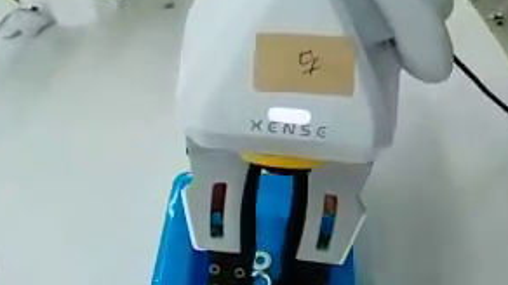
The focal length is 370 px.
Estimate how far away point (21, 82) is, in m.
0.44
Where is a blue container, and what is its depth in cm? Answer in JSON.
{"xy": [180, 277], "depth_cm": 23.4}
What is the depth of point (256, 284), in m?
0.25
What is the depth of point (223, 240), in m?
0.17
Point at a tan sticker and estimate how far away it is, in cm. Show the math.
Pixel: (293, 63)
Endpoints: (254, 62), (353, 66)
Size in pixels = sqrt((353 - 254)^2 + (66 - 62)^2) = 99 px
Real size: about 2.5 cm
Distance = focal length * real size / size in pixels = 370 * 2.5 / 99 = 9.3 cm
